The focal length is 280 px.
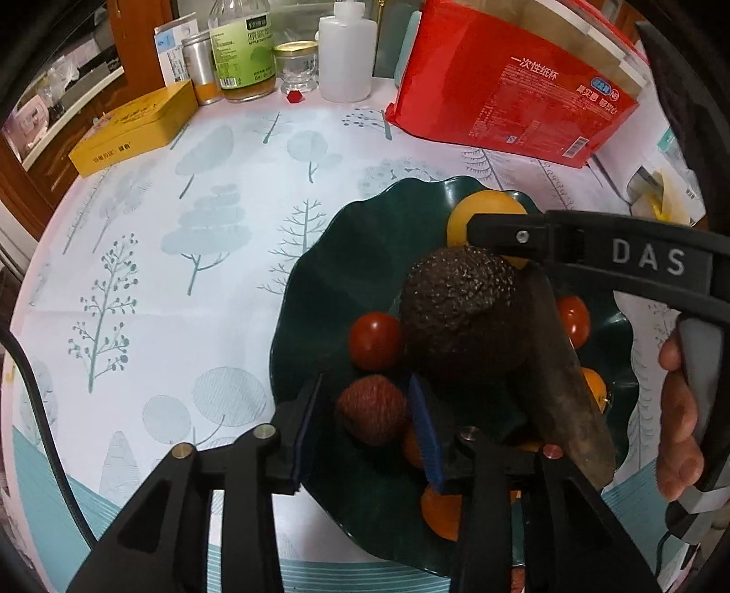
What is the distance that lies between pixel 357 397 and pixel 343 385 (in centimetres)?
2.4

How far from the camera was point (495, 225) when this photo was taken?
0.360 feet

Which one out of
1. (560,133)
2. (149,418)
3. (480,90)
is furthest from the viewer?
(560,133)

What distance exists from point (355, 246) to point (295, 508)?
14.5cm

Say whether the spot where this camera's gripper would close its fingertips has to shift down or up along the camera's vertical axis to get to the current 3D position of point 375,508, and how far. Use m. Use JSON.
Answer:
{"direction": "down", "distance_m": 0.054}

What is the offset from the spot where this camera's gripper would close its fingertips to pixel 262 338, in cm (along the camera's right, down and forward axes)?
(-5.5, -1.9, 1.7)

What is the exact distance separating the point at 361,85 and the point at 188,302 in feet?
0.934

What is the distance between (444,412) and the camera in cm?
8.7

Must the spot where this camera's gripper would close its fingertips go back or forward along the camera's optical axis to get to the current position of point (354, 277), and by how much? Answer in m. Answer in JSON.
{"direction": "forward", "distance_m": 0.021}

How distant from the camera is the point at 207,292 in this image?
0.510 feet

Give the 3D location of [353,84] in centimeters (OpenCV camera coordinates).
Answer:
(-1.1, -24.9, 23.7)

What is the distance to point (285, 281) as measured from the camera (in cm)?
16.2

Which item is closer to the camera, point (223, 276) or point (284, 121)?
point (223, 276)

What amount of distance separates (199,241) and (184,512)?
0.575ft

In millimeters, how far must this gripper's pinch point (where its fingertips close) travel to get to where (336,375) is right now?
13

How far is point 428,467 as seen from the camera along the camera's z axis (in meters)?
0.073

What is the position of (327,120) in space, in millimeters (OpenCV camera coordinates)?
(-36, -191, 236)

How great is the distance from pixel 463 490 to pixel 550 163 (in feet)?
1.181

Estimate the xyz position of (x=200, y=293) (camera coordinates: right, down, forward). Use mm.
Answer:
(-102, -10, 155)

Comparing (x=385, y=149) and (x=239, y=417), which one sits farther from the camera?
(x=385, y=149)

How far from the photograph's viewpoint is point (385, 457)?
119 millimetres

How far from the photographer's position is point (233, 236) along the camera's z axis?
0.566 feet

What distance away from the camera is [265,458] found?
2.67 inches

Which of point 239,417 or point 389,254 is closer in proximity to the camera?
point 239,417

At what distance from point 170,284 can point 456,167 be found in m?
0.248

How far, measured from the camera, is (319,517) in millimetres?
113

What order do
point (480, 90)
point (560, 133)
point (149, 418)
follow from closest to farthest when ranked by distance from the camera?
point (149, 418) → point (480, 90) → point (560, 133)
